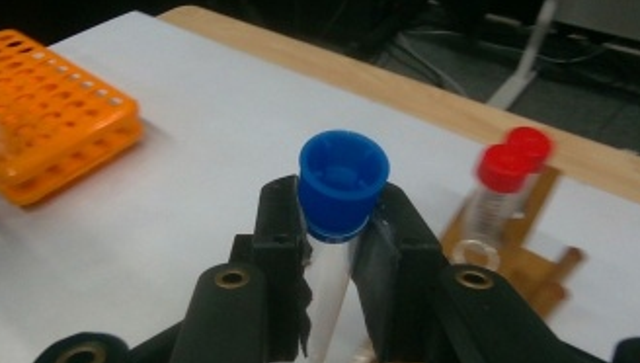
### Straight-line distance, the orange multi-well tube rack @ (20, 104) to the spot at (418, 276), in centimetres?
39.7 cm

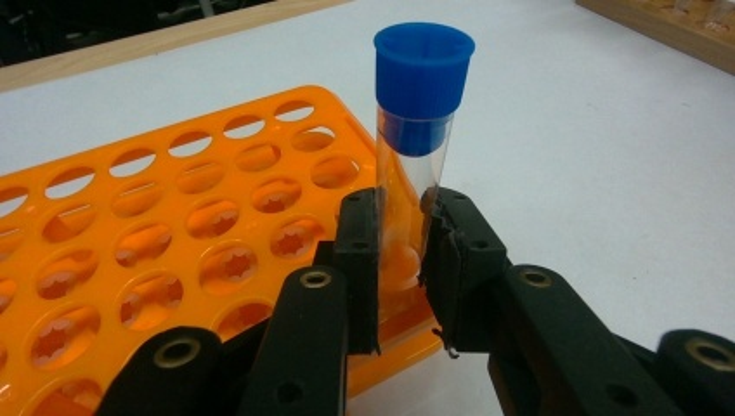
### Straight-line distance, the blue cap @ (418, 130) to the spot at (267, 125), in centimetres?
11.7 cm

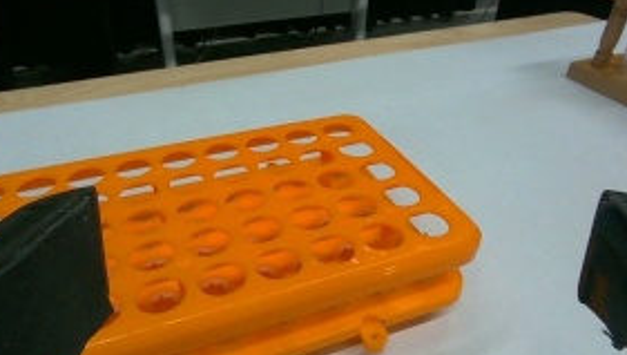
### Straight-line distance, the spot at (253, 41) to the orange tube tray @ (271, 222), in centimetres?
213.6 cm

